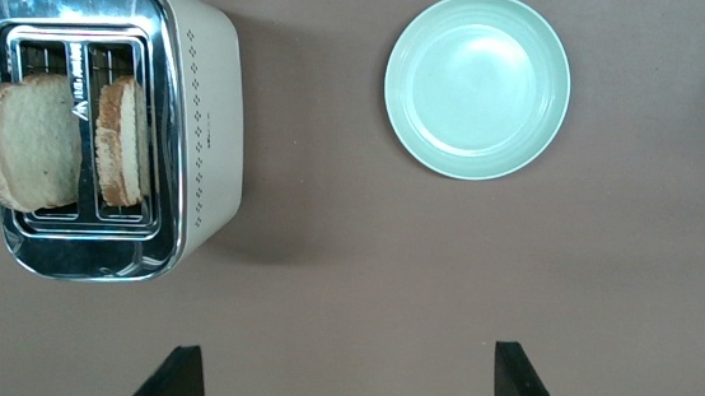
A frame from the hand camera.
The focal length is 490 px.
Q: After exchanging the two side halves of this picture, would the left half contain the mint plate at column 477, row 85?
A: Yes.
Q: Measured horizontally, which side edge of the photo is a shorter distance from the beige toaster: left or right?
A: Left.
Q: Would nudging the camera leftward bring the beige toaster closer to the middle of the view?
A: Yes.
